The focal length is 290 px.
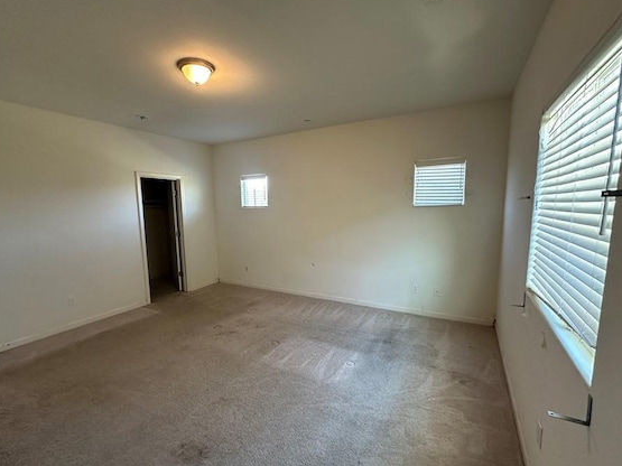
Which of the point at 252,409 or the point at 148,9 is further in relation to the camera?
the point at 252,409

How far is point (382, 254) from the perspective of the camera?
162 inches

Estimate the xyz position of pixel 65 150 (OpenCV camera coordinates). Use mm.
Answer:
(-2996, -999, 3455)

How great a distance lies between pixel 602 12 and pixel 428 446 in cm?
226

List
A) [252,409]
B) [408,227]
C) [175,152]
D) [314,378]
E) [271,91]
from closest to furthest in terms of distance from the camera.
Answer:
1. [252,409]
2. [314,378]
3. [271,91]
4. [408,227]
5. [175,152]

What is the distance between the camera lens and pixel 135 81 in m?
2.62

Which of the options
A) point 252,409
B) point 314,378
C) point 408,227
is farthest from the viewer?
point 408,227

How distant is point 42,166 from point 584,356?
4810mm

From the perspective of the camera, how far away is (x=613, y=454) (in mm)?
789

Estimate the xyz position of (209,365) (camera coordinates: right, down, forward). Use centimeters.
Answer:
(-98, 127, 268)

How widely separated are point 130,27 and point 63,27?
0.42 metres

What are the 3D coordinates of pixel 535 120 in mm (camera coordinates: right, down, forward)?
(1541, -771, 2070)

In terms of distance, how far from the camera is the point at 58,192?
11.2ft

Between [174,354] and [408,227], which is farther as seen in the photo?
[408,227]

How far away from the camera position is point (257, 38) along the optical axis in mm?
2035

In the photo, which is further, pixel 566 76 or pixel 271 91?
pixel 271 91

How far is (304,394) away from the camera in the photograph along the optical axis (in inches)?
89.3

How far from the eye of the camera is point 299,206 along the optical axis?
4.69 metres

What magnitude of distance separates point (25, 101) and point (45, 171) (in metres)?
0.74

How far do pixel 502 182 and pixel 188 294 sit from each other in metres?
4.91

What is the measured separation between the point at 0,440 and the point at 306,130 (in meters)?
4.47

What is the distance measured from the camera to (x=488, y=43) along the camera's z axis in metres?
2.19

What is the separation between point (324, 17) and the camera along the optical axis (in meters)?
1.83
